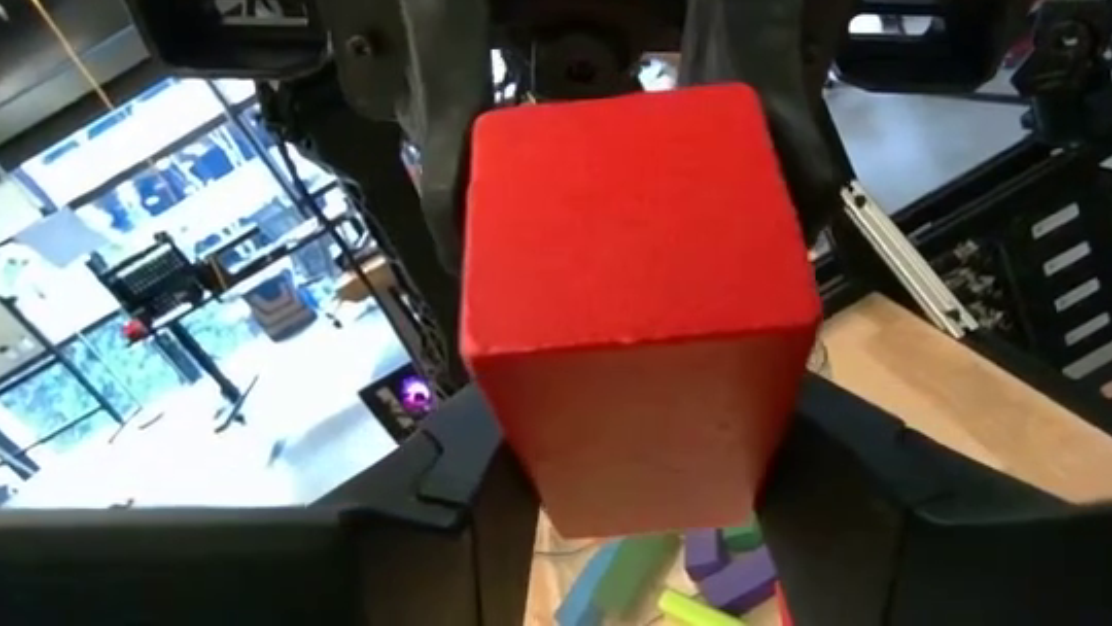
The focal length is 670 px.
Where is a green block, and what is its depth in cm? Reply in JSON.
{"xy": [647, 552], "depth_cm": 45.9}
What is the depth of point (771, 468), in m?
0.085
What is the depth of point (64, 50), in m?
3.745
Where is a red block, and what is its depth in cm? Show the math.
Location: (643, 299)
Edge pixels: (462, 333), (816, 295)
Size in the image = sqrt((816 - 462)^2 + (333 - 295)^2) = 356 px
Real size ≈ 3.1 cm
Distance = focal length * real size / size in the image = 670 * 3.1 / 356 = 5.8 cm
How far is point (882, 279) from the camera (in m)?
0.588
